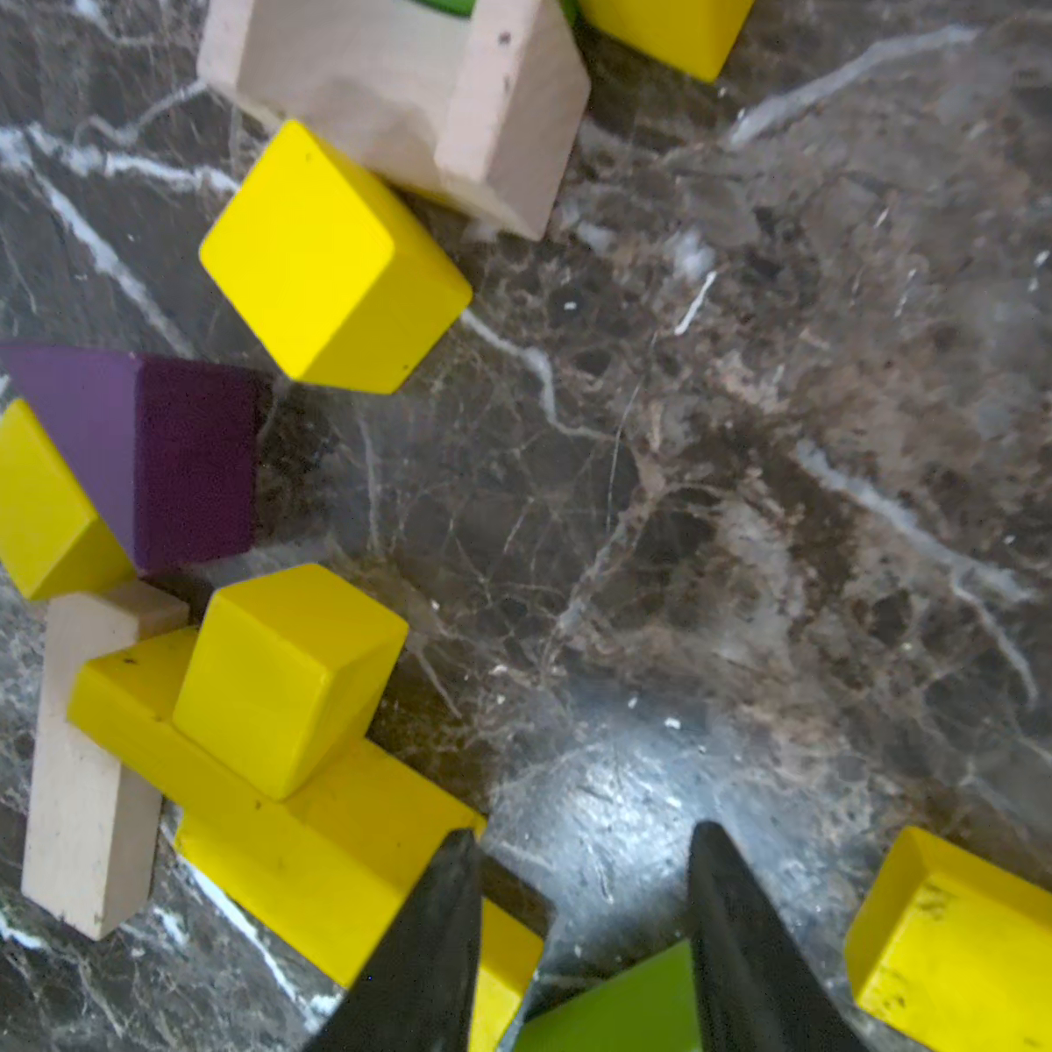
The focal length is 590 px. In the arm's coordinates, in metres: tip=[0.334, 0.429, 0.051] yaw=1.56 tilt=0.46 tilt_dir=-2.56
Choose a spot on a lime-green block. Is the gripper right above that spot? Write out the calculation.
Lime-green block: pixel (618, 1002)
Where the gripper would land: (627, 756)
Error right in the picture ≈ 0.001 m
Error up in the picture ≈ -0.047 m
Picture right, in the arm's axes = (cos(yaw), sin(yaw)) = (cos(1.56), sin(1.56)) = (0.011, 1.000)
Picture up, in the arm's axes = (-sin(yaw), cos(yaw)) = (-1.000, 0.011)
Move = error right · picture right + error up · picture up = 0.001 · (0.011, 1.000) + (-0.047) · (-1.000, 0.011) = (0.047, 0.000) m
Target = tip + move = (0.334, 0.429) + (0.047, 0.000) = (0.381, 0.429) m
Length of the move = √(0.047² + 0.000²) = 0.047 m
Lined up (within 0.02 m)? 0.047 ≥ 0.02, so no
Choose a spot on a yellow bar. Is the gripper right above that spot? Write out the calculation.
Yellow bar: pixel (1019, 957)
Where the gripper would land: (627, 756)
Error right in the picture ≈ 0.070 m
Error up in the picture ≈ -0.018 m
Picture right, in the arm's axes = (cos(yaw), sin(yaw)) = (cos(1.56), sin(1.56)) = (0.011, 1.000)
Picture up, in the arm's axes = (-sin(yaw), cos(yaw)) = (-1.000, 0.011)
Move = error right · picture right + error up · picture up = 0.070 · (0.011, 1.000) + (-0.018) · (-1.000, 0.011) = (0.019, 0.070) m
Target = tip + move = (0.334, 0.429) + (0.019, 0.070) = (0.353, 0.499) m
Length of the move = √(0.019² + 0.070²) = 0.073 m
Lined up (within 0.02 m)? 0.073 ≥ 0.02, so no
